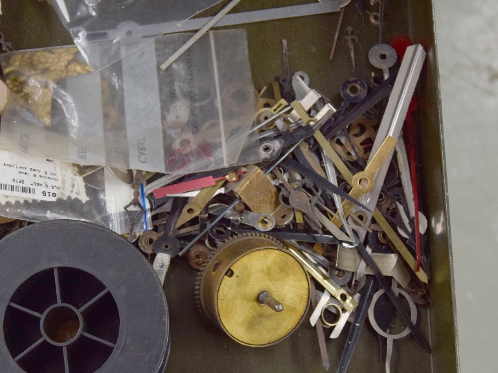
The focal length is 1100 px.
Give me the range from the camera to the brass gear at (252,289). I need it in cm. No need to be exact. Answer: 45 cm.
Is the brass gear at (252,289) more than 9 cm wide, edge to edge? Yes or no? Answer: No.
